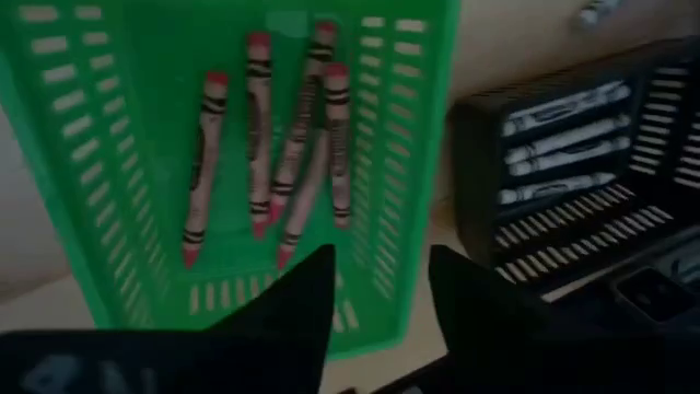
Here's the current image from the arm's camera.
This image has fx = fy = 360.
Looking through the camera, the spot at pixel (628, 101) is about 0.206 m away.
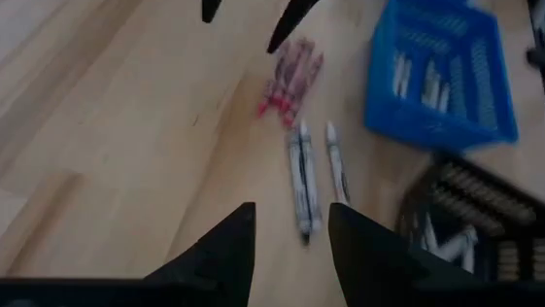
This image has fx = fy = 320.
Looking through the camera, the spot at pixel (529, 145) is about 0.333 m away.
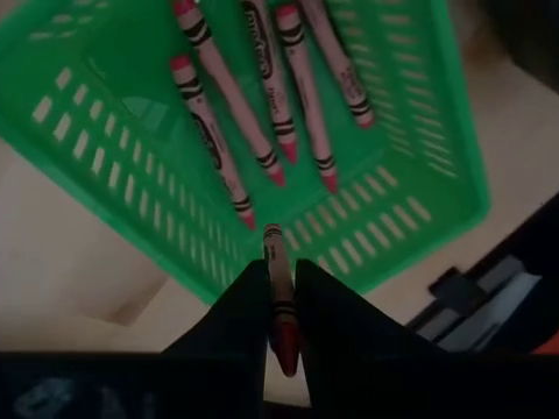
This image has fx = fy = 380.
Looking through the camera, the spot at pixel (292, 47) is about 0.147 m away.
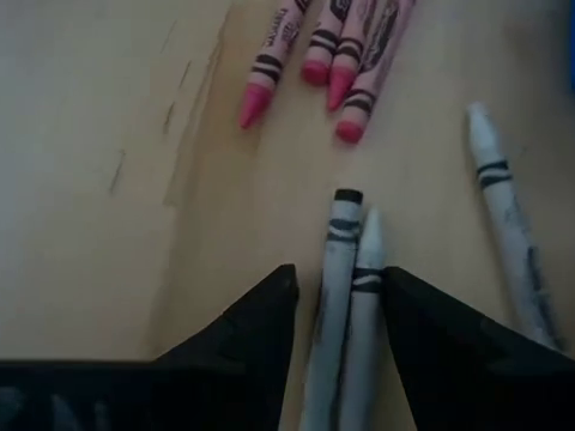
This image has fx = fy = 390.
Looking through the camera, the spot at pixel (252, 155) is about 0.117 m away.
